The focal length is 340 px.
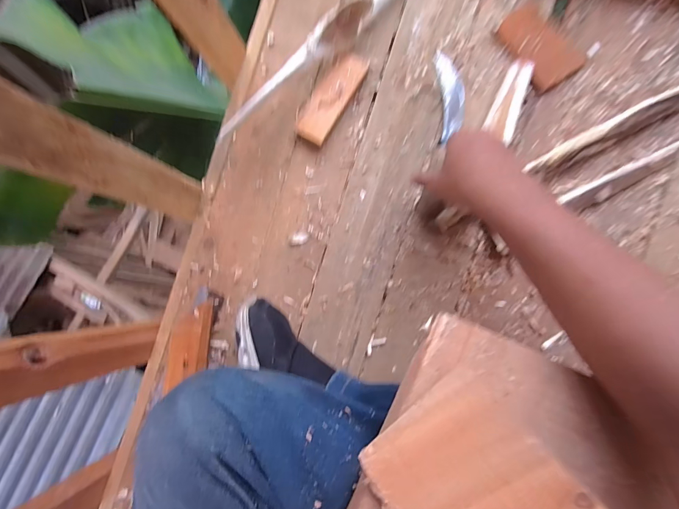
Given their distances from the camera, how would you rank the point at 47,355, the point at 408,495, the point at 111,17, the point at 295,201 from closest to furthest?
the point at 408,495
the point at 47,355
the point at 295,201
the point at 111,17

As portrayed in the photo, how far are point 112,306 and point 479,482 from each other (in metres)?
1.535

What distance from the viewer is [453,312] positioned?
0.418 meters

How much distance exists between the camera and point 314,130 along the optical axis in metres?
0.439

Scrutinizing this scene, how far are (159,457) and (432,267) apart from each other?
331 mm

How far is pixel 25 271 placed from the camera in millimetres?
1490

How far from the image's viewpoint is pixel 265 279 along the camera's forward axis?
46.0 centimetres

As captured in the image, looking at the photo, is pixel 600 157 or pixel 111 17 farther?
pixel 111 17

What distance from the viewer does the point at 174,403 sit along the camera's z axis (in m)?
0.259

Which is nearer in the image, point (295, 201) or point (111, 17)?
point (295, 201)

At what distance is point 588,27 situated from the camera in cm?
41.6

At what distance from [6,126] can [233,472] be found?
0.926 ft

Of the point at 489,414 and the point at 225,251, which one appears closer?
the point at 489,414

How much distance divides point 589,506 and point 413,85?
43.8cm

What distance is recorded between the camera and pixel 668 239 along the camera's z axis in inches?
15.25

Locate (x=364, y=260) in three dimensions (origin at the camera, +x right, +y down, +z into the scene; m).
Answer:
(0.032, 0.008, 0.442)

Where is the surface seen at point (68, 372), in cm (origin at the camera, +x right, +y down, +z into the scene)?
(-27.9, 12.2, 35.0)

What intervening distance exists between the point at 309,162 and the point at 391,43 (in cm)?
18.8

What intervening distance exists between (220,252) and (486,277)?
1.135 feet

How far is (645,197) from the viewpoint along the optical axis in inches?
15.75

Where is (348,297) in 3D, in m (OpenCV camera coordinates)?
(0.012, 0.056, 0.442)

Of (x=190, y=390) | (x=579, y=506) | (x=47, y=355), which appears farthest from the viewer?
(x=47, y=355)

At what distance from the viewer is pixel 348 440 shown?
0.282m
